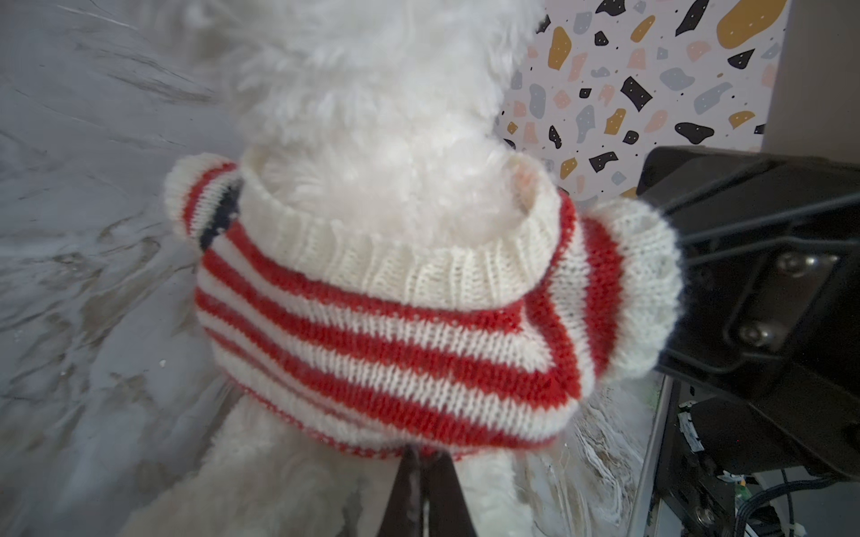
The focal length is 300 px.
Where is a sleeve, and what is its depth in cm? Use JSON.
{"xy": [204, 180], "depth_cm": 11.4}
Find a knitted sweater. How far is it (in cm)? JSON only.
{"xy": [452, 349], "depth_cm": 7.5}
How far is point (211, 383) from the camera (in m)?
0.166
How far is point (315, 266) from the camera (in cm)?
7.3
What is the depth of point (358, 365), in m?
0.077
